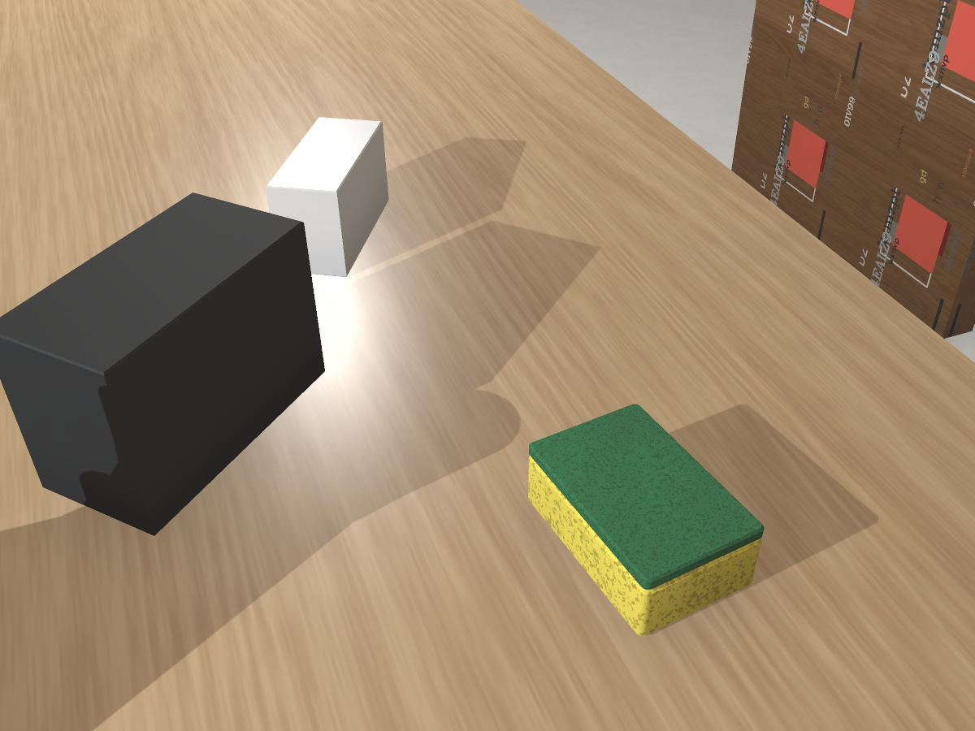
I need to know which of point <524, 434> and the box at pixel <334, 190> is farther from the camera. the box at pixel <334, 190>
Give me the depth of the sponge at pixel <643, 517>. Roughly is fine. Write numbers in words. forty centimetres
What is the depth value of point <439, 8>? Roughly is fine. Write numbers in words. ninety-eight centimetres
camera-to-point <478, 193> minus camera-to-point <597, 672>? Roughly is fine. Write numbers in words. thirty centimetres
